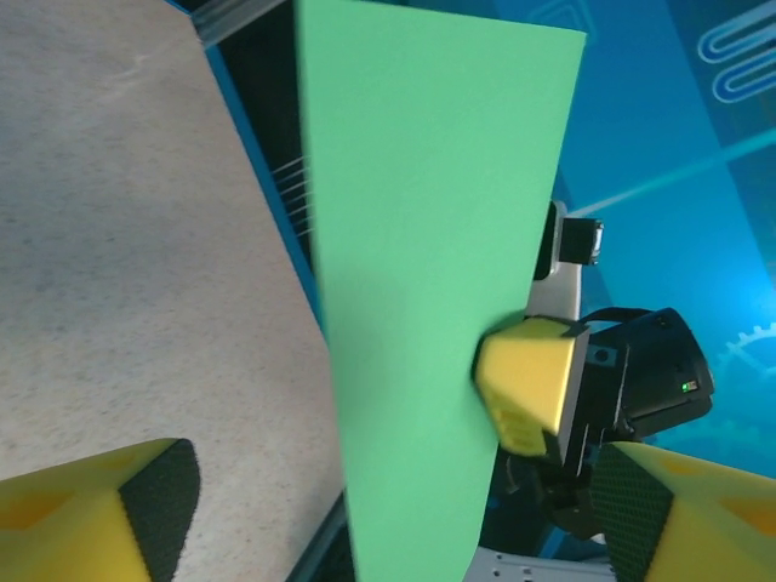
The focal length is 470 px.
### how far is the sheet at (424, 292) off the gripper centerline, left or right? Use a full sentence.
In the left-right direction, the sheet at (424, 292) is displaced from the claw by 0.008 m to the right.

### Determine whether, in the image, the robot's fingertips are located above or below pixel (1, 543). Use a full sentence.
The robot's fingertips appear above pixel (1, 543) in the image.

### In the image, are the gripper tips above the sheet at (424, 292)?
No.

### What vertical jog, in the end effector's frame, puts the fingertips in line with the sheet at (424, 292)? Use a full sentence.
For the arm to point straight at the sheet at (424, 292), its up/down shift in the gripper's own frame is 0.016 m up.

